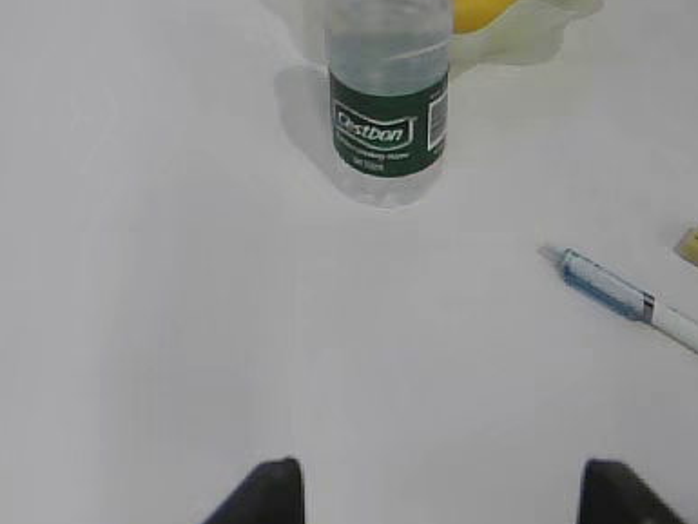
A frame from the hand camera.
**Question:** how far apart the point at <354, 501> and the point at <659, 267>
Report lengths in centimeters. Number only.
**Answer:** 19.6

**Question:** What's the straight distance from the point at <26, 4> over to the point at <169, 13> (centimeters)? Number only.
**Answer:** 9.1

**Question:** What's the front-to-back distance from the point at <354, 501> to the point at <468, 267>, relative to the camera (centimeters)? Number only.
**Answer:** 7.7

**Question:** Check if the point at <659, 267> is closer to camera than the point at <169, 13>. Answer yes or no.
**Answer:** yes

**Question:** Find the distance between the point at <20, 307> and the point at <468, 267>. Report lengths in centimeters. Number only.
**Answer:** 21.7

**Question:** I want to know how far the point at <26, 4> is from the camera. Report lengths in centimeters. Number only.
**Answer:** 59.4

